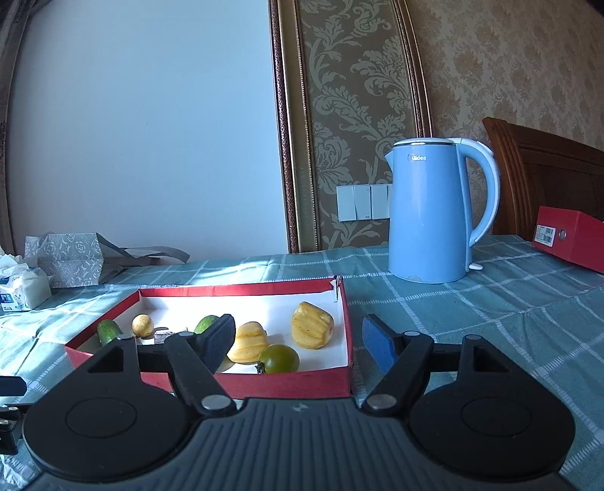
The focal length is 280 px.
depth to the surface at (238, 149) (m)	0.706
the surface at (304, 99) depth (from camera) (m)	0.632
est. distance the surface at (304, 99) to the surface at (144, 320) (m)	0.601
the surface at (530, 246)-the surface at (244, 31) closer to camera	surface at (530, 246)
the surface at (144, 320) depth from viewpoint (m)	0.311
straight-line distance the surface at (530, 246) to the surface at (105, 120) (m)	1.282
